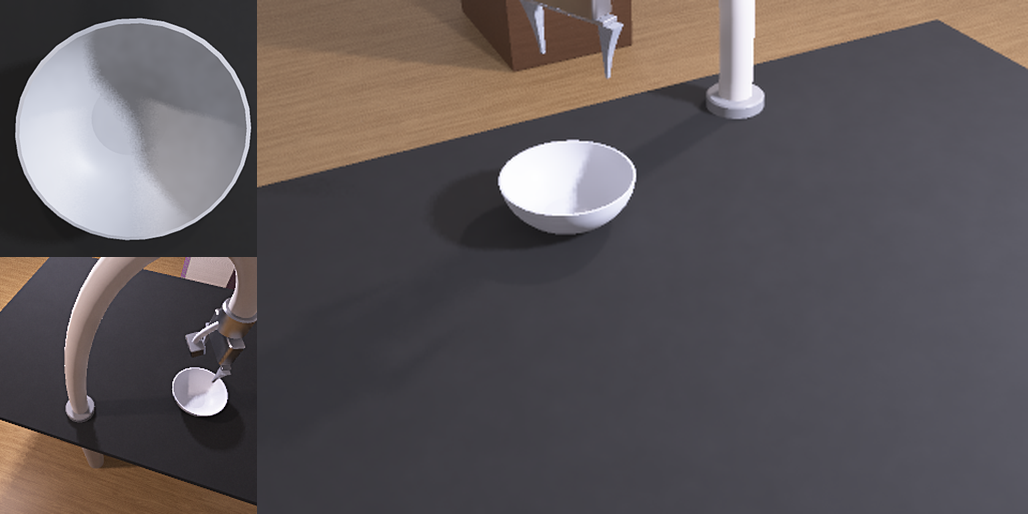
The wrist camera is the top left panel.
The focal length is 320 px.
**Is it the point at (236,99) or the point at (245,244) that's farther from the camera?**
The farther one is the point at (245,244).

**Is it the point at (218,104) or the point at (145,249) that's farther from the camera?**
The farther one is the point at (145,249).

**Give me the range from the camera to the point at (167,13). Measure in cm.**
Roughly 26.9 cm from the viewpoint.

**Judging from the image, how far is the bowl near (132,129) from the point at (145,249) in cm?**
The distance is about 13.9 cm.

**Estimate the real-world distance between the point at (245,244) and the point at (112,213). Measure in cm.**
Somewhere around 16.0 cm.

